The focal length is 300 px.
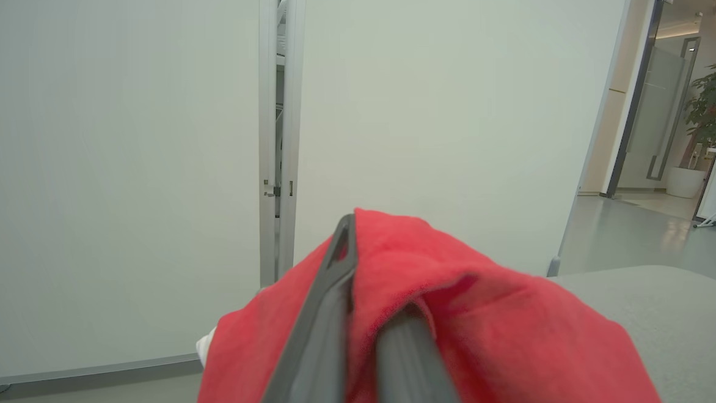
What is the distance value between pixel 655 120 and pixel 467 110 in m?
4.015

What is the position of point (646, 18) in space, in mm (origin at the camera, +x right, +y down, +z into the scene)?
(2873, -1822, 2852)

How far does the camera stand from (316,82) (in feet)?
2.063

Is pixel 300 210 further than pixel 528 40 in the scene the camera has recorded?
No

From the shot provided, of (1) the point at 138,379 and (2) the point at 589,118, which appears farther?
(2) the point at 589,118

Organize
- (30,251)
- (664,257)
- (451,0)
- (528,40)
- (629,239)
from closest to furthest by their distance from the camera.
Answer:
(30,251)
(451,0)
(528,40)
(664,257)
(629,239)

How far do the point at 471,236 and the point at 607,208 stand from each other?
302.8cm

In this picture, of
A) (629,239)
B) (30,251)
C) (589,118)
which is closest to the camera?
(30,251)

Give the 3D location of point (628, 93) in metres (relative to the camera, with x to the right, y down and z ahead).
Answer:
(2.844, -1.128, 3.075)

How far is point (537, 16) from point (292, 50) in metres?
0.645

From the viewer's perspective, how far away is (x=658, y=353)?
1.338 feet

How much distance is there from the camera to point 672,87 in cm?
323.6

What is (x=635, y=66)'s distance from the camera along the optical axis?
2.997m

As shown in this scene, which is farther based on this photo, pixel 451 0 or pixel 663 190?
pixel 663 190

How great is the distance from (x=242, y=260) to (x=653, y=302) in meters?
0.830

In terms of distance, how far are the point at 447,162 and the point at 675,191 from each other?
454.1cm

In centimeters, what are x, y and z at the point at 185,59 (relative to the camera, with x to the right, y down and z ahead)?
(-31.9, -26.3, 53.5)

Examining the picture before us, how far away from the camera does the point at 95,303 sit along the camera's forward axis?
1.942 feet

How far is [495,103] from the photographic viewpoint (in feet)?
2.613

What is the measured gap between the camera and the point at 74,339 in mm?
595

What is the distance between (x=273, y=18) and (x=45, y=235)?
23.73 inches

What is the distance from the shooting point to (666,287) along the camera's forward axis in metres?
0.612

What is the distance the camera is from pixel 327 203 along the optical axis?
714 mm
